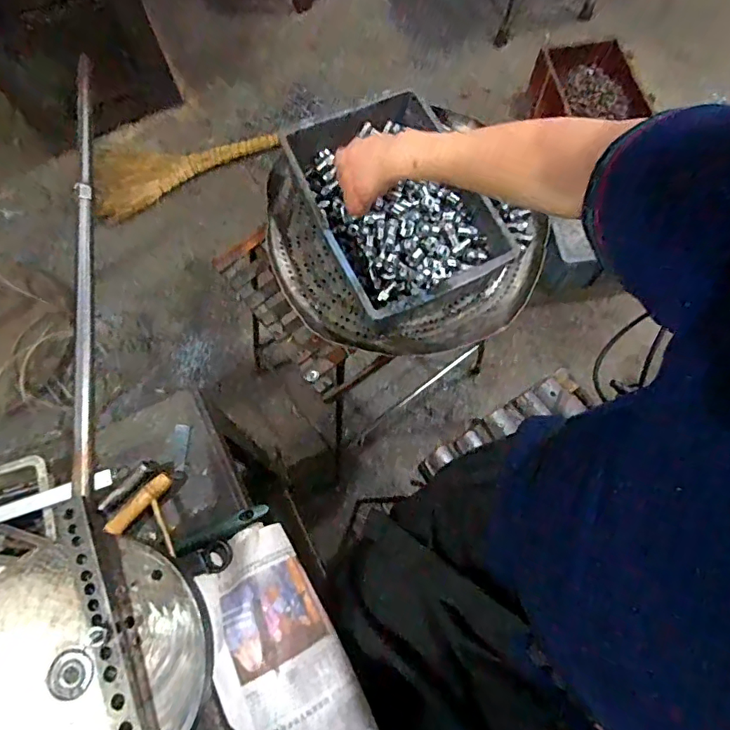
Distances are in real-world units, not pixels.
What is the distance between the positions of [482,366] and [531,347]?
5.74 inches

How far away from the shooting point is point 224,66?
5.564 feet

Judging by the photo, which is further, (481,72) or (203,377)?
(481,72)

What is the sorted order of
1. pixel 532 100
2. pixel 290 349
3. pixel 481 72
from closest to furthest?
pixel 290 349, pixel 532 100, pixel 481 72

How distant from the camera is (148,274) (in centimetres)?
140.1

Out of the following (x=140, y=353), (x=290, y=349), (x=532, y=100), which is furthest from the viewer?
(x=532, y=100)

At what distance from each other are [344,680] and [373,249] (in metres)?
0.48

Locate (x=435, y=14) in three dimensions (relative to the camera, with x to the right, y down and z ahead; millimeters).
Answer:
(249, -1240, 1786)

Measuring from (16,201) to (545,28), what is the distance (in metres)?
1.82

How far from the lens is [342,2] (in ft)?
5.95

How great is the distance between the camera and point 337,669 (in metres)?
0.49

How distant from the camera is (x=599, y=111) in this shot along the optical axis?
148.5 centimetres

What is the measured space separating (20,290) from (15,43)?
621 millimetres

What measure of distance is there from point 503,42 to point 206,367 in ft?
4.90

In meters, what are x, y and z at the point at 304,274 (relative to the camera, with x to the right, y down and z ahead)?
(-0.084, -0.126, 0.698)

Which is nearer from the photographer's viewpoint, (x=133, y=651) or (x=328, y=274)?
(x=133, y=651)

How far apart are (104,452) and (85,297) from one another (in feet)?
0.57

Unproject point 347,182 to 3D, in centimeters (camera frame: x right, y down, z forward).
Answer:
(-1.9, -19.8, 54.7)

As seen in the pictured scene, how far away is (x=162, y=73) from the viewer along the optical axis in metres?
1.54

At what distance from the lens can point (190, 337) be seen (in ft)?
4.53

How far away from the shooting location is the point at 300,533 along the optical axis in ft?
3.41

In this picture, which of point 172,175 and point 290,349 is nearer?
point 290,349

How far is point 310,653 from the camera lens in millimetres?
483
